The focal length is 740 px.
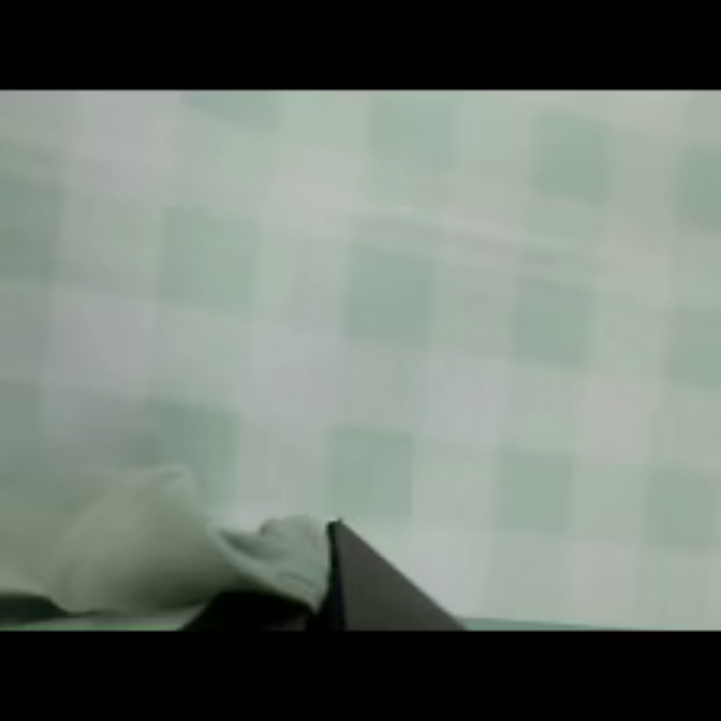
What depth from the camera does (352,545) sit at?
0.576 ft

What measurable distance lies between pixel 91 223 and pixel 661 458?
0.957 ft

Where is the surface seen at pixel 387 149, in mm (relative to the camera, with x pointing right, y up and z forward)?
(34, 114, 335)

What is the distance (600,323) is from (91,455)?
0.810ft

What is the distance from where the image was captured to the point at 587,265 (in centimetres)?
36.1

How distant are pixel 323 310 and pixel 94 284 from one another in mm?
98

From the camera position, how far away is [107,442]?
1.003 feet

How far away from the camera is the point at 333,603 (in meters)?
0.173

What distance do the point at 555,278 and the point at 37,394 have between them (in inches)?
9.55

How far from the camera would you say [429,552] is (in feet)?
1.112

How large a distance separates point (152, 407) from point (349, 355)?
89 mm

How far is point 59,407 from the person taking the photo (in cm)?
30.1

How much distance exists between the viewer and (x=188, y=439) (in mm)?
314

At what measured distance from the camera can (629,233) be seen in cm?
36.7

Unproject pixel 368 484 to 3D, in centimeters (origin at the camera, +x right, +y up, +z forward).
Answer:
(2.5, -3.8, 33.3)

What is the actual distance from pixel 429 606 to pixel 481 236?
243mm

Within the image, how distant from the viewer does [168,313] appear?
31.2cm

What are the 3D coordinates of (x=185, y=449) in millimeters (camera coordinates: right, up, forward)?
(-54, -20, 313)
